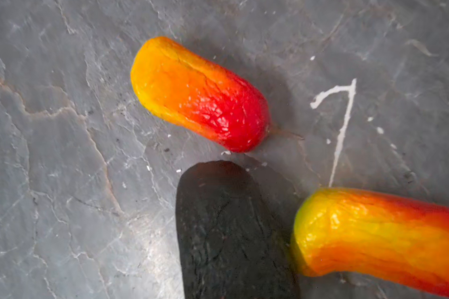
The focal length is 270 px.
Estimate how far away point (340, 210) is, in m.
0.109
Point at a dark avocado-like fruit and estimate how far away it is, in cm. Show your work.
Location: (241, 288)
Edges: (184, 285), (290, 258)
Size in the image = sqrt((290 - 184)^2 + (285 - 258)^2) = 109 px
Physical size: about 4.5 cm
Depth = focal length * physical size / size in the image = 270 * 4.5 / 109 = 11.1 cm
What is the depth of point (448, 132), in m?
0.129
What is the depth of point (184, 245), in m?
0.115
